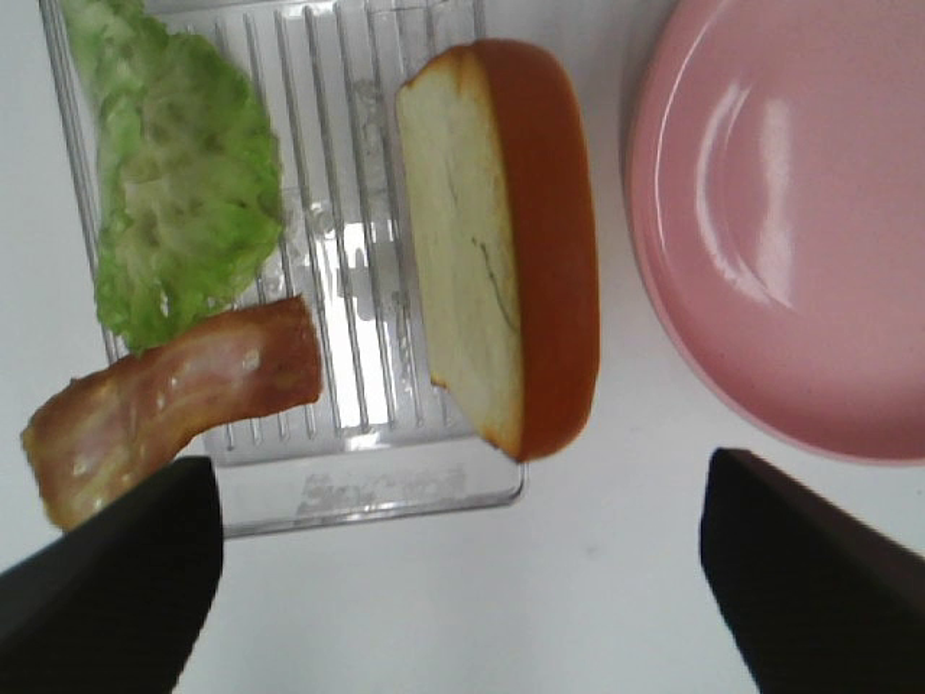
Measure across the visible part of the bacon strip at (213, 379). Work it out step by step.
Physical size ≈ 10.8 cm
Opposite edges: (34, 474), (312, 328)
Size in the image = sqrt((312 - 34)^2 + (474 - 328)^2) = 314 px
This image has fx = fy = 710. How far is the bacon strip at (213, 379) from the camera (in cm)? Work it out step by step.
Depth = focal length * physical size / size in the image = 710 * 10.8 / 314 = 24.4 cm
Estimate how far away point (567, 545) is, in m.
0.301
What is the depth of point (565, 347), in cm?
15.0
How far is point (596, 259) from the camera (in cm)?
15.2
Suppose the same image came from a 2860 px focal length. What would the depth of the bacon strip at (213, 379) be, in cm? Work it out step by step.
Depth = focal length * physical size / size in the image = 2860 * 10.8 / 314 = 98.4 cm
